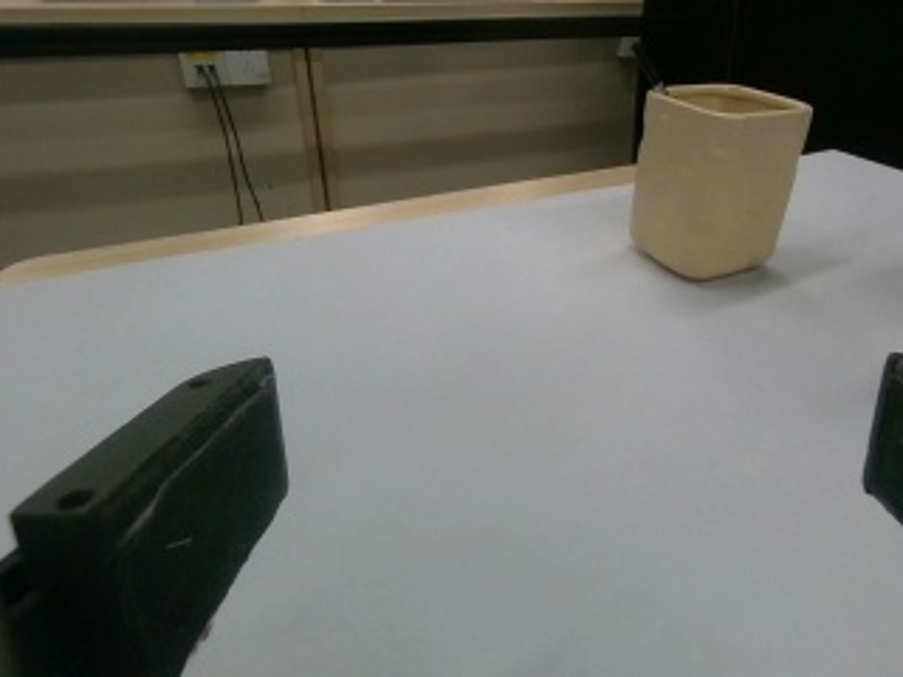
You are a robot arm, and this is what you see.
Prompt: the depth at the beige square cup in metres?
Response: approx. 0.346 meters

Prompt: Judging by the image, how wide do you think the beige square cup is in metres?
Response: approx. 0.094 meters

